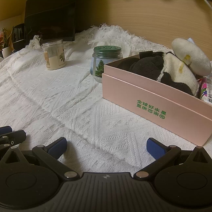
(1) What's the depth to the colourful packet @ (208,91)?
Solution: Close to 12.5 centimeters.
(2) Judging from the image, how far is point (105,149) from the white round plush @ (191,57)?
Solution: Around 17.7 centimeters.
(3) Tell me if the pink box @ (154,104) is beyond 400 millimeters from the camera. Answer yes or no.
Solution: No.
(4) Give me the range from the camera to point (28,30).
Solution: Somewhere near 66.4 centimeters.
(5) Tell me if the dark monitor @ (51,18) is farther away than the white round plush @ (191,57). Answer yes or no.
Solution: Yes.
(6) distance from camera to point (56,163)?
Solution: 6.3 centimeters from the camera.
